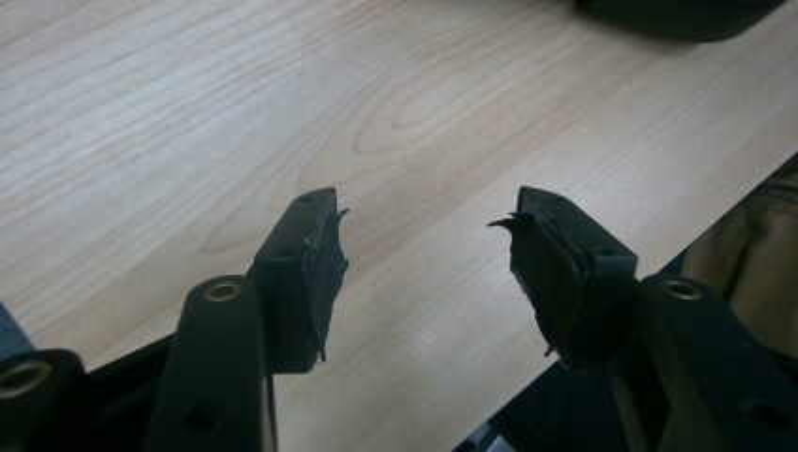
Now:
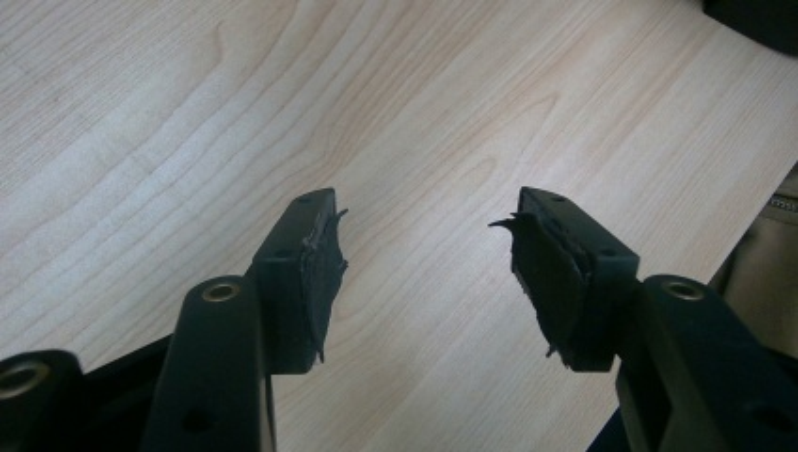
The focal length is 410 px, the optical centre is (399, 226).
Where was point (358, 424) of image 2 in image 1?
[396, 229]
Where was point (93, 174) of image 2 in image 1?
out of view
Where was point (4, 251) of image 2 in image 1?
out of view
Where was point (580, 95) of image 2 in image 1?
out of view
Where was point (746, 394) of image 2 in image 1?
on the gripper
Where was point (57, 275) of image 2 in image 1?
[145, 23]
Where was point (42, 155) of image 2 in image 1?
out of view
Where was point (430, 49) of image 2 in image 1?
out of view
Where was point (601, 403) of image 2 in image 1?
hidden
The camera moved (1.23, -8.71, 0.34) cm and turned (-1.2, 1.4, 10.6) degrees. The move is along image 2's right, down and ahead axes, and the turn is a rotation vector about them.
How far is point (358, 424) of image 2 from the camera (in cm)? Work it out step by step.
Same point in image 1: (396, 229)
Lens distortion: small
With the camera's turn undone = (396, 229) rotated by (1.2, -1.4, -10.6) degrees = (386, 222)
Shift in y = 222 - 424 = -202 px
Pixels from centre = 222 - 226 = -4 px
Depth = (focal length * move down - pixels from centre * move ahead) / shift = (410 * (-8.71) - (-4) * 0.34) / (-202) = (-3571.1 - (-1.36)) / (-202) = -3569.74 / (-202) = 17.7 cm
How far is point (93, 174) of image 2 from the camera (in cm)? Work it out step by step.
Same point in image 1: out of view, so can't triangulate
Depth by eye ~ 16.8 cm
